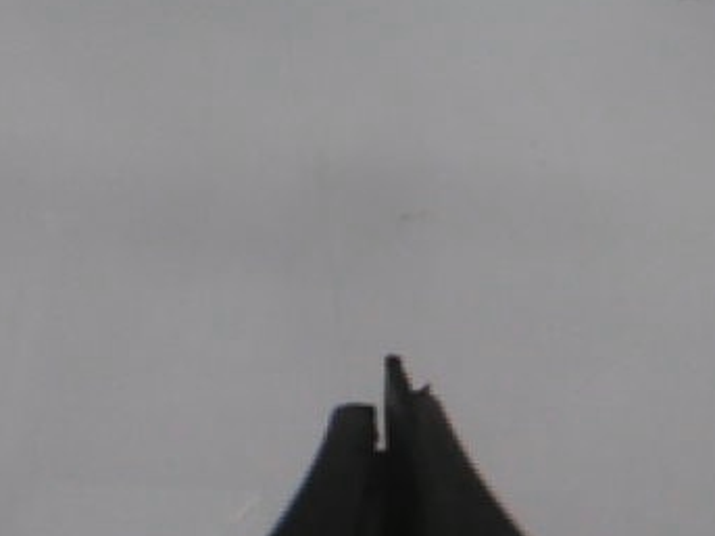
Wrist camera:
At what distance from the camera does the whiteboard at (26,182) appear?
385 mm.
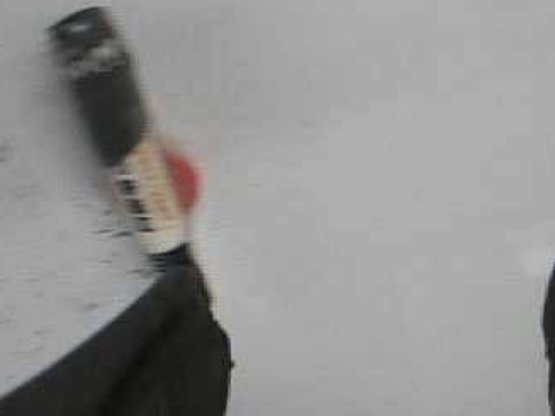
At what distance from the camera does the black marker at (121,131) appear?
270 mm.
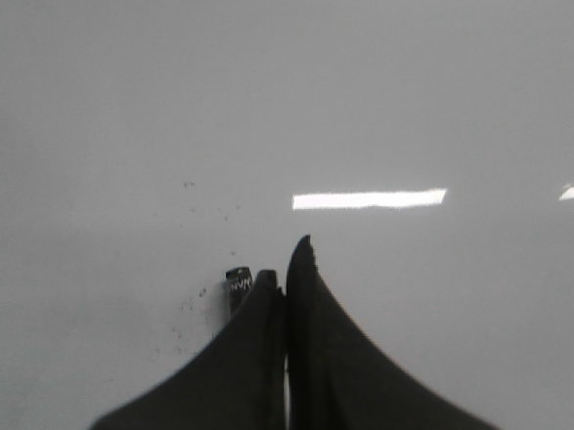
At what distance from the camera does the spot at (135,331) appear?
401 mm.
